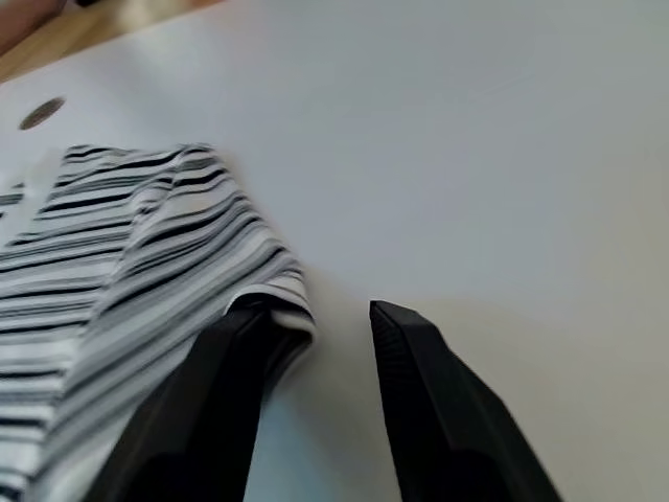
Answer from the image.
camera range to the surface at 207,236 (centimetres): 14.1
the surface at 282,206 distance to camera (centimetres): 14.7
dist the surface at 256,215 to the surface at 73,298 (centimetres): 9.0
direct distance the surface at 172,348–the surface at 43,293 (centimetres): 8.5
larger camera distance the surface at 604,358 or the surface at 172,348: surface at 172,348
the surface at 43,293 camera depth (centimetres): 14.7
